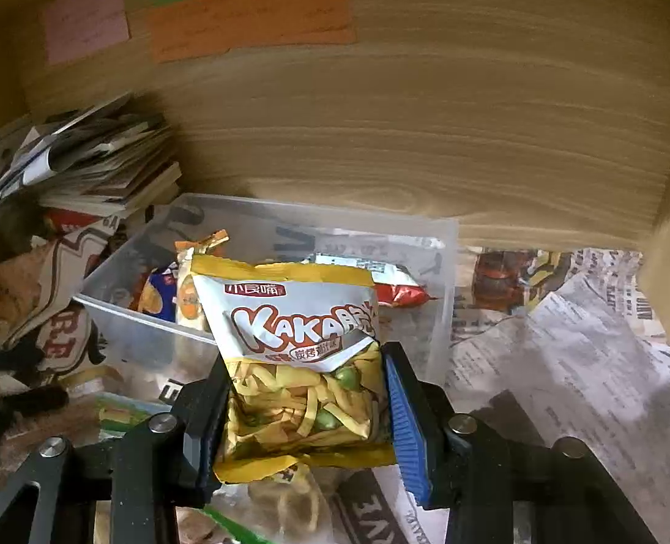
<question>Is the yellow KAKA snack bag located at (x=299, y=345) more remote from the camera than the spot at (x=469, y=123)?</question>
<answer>No.</answer>
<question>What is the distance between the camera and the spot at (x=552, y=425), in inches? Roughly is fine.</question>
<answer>Approximately 8 in.</answer>
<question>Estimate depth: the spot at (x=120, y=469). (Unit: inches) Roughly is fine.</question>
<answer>2 in, roughly.</answer>
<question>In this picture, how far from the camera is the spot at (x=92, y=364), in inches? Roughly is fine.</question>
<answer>10 in from the camera.</answer>
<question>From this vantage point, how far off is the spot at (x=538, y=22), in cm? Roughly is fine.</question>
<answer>Maybe 22 cm.</answer>
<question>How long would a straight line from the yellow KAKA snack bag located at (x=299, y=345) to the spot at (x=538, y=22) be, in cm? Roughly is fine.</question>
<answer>Looks like 30 cm.</answer>
